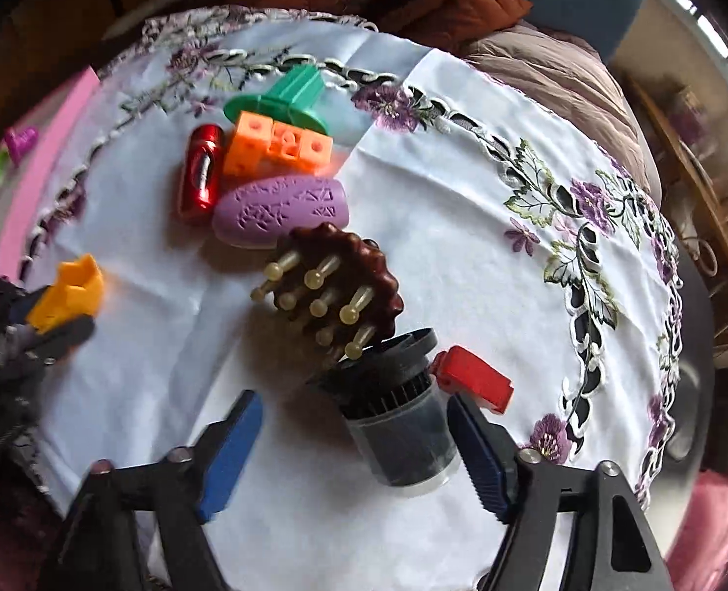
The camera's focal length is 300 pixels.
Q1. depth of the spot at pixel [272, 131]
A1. 146 millimetres

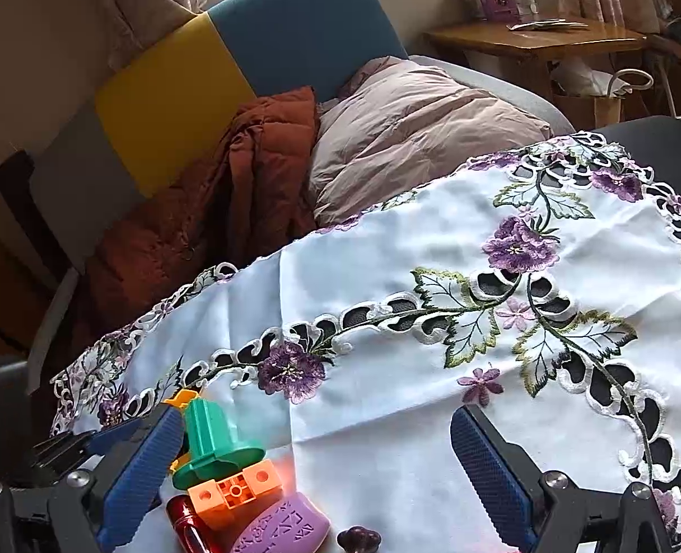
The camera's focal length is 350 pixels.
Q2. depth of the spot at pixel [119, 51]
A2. 689 millimetres

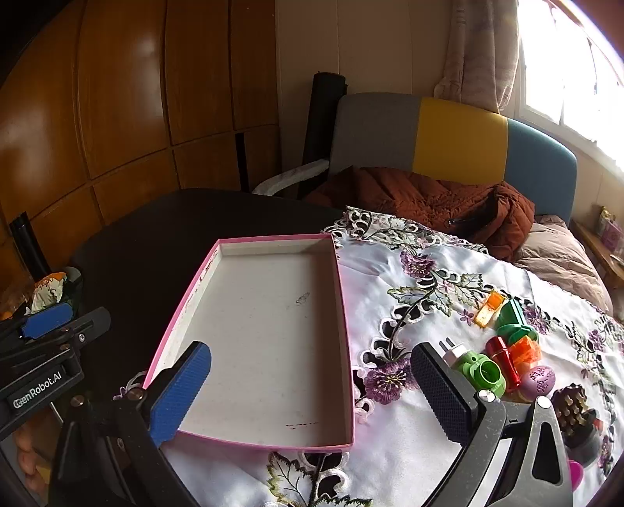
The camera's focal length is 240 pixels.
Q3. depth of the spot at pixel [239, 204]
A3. 584 millimetres

